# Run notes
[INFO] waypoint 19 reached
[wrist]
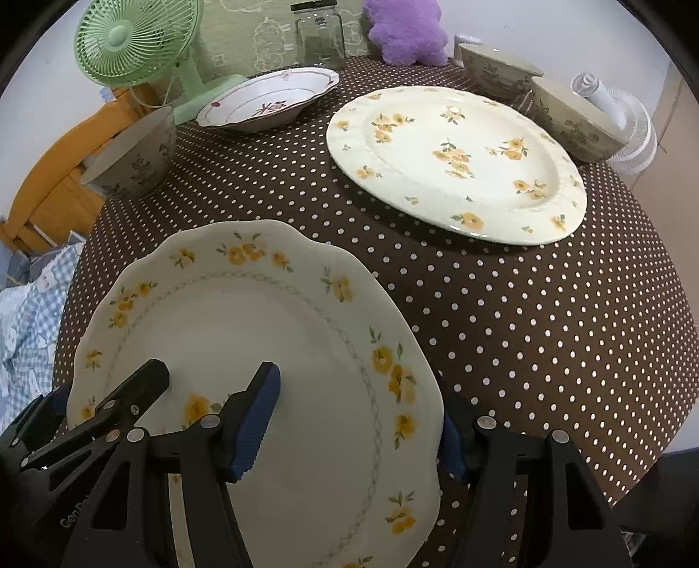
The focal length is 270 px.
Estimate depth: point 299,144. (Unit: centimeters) about 21.5cm
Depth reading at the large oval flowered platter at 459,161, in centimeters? about 17.9cm
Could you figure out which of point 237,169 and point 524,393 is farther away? point 237,169
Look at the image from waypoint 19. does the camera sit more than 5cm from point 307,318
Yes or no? yes
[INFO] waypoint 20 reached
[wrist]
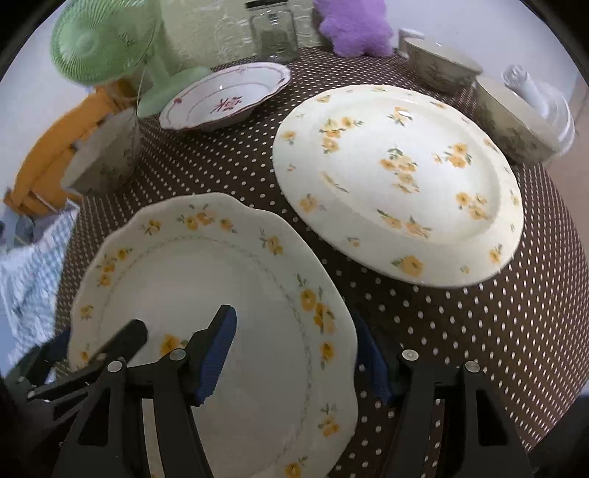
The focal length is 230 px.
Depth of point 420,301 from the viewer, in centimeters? about 12.4cm
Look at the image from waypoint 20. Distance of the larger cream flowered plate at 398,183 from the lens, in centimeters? about 15.2cm
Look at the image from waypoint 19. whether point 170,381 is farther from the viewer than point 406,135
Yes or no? no
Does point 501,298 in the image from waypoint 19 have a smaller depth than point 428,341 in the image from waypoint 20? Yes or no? no
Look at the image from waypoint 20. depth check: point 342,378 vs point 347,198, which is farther point 347,198
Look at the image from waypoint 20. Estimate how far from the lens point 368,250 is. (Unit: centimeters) about 10.8cm
